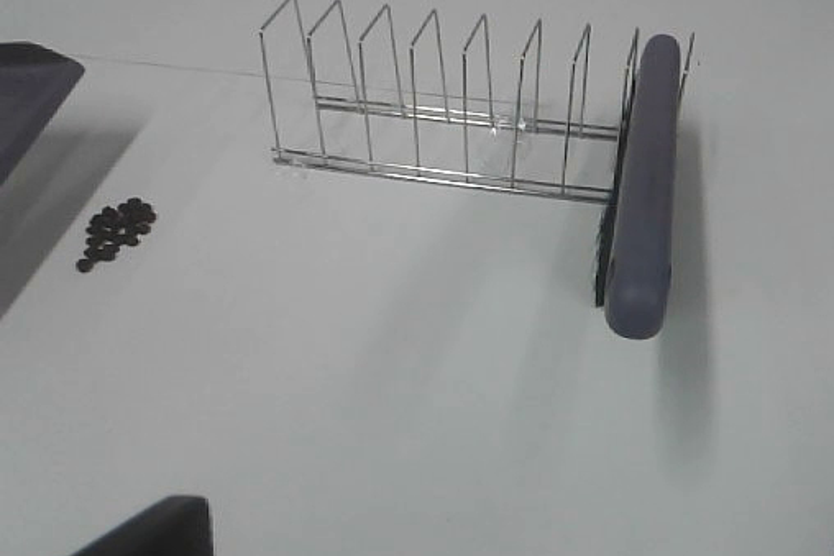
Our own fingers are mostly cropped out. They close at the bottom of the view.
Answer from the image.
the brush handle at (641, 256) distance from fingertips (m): 0.250
